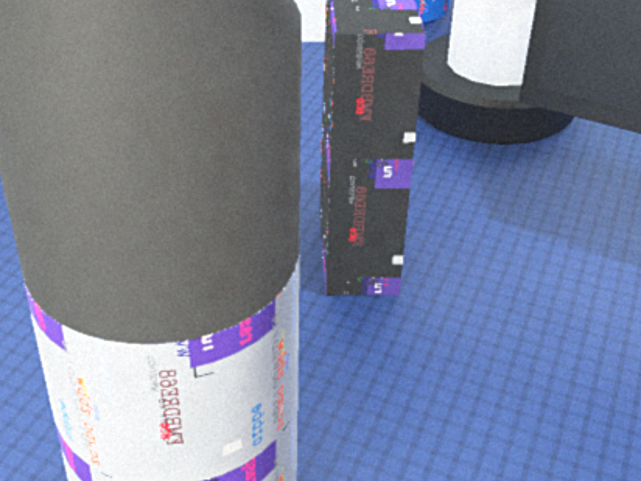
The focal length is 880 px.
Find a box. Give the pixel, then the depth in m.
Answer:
(367, 128), 0.430 m

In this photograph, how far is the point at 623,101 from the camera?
46.0 centimetres

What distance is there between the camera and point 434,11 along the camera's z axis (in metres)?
0.774

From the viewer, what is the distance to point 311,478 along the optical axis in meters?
0.400

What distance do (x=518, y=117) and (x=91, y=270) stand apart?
0.437 metres

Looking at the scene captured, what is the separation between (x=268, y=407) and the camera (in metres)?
0.286

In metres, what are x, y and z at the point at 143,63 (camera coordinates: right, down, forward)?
(-0.040, -0.040, 0.197)

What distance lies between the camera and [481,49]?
611 millimetres

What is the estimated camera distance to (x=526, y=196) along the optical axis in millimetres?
578

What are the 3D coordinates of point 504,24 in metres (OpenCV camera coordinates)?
(0.123, -0.145, 0.595)

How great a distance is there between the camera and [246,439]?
285 millimetres

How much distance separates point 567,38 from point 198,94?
30.5cm

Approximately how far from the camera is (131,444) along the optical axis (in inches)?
10.73
